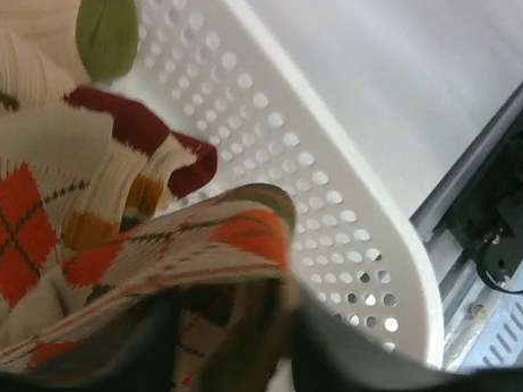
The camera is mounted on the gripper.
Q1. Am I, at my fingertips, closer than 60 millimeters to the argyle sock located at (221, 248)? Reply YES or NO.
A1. YES

